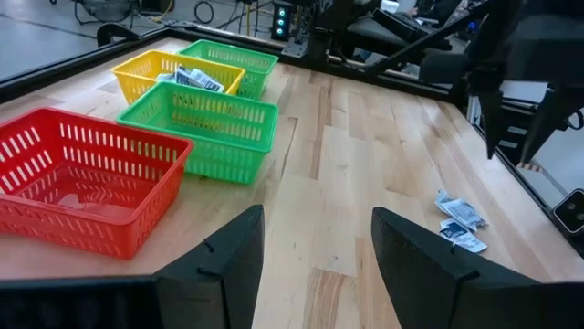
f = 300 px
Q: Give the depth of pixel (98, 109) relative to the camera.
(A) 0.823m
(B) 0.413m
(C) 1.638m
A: B
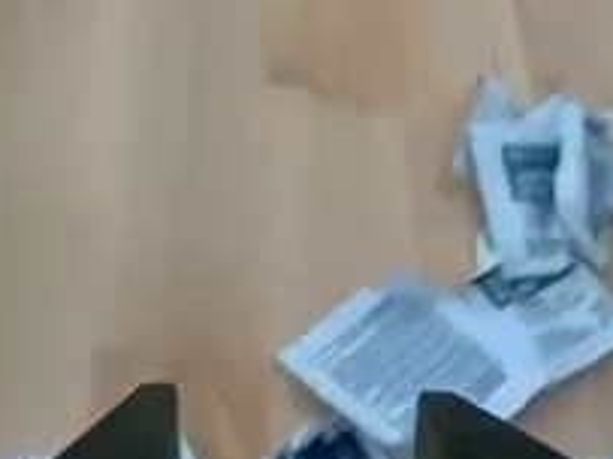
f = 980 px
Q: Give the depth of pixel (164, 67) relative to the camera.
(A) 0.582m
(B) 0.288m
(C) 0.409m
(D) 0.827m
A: B
